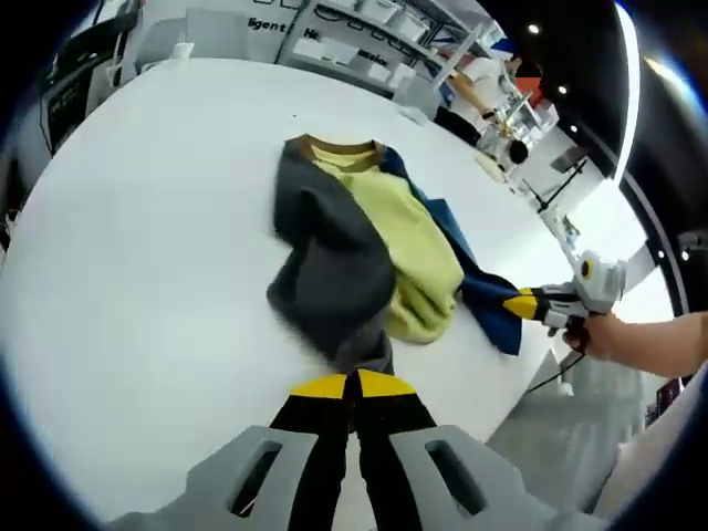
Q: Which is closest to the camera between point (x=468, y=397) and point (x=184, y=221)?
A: Point (x=184, y=221)
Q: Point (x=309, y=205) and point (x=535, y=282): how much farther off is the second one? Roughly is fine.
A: 30 cm
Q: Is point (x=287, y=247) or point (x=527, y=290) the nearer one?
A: Point (x=287, y=247)
